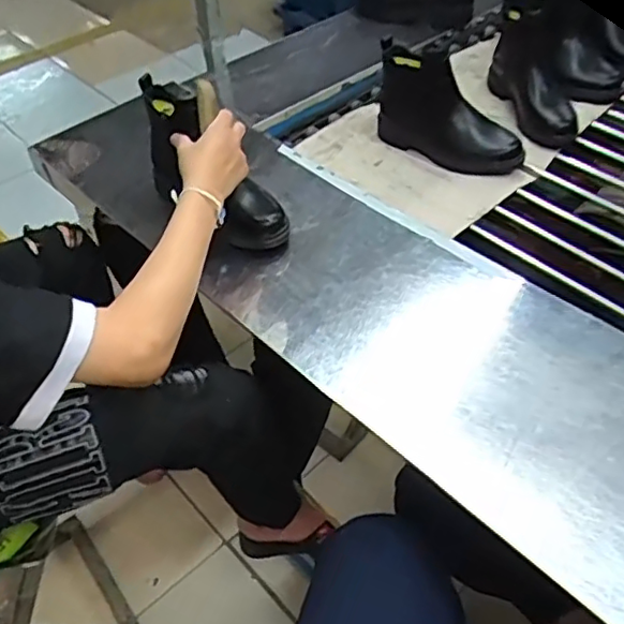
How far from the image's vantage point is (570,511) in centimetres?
59.0

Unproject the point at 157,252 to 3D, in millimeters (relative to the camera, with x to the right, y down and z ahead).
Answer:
(-159, -61, 671)

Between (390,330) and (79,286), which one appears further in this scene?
(79,286)

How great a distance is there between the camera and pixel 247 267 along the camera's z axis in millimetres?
881

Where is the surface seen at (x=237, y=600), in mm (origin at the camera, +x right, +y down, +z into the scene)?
(-144, 559, 1262)

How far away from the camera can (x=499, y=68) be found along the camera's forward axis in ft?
3.568

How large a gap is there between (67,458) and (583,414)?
0.549 metres

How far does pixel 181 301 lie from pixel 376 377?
0.225 metres

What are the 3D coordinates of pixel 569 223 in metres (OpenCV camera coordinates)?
(0.383, -0.131, 0.970)

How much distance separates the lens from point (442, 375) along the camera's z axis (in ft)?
2.348

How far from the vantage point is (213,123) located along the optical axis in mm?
801

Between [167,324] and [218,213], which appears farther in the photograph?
[218,213]

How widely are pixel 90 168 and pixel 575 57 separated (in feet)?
2.772

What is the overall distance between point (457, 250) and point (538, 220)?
8.09 inches

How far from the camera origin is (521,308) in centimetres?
77.4

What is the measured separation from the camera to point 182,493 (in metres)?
1.413

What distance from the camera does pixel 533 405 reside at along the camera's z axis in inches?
26.73

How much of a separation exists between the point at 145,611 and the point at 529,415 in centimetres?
92.4

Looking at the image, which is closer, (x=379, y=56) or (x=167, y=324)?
(x=167, y=324)

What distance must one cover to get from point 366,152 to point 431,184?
0.127 m

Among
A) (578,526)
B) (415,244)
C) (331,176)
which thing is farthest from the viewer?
(331,176)

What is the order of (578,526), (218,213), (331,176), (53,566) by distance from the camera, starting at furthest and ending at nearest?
1. (53,566)
2. (331,176)
3. (218,213)
4. (578,526)

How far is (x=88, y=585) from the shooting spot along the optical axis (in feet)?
4.162
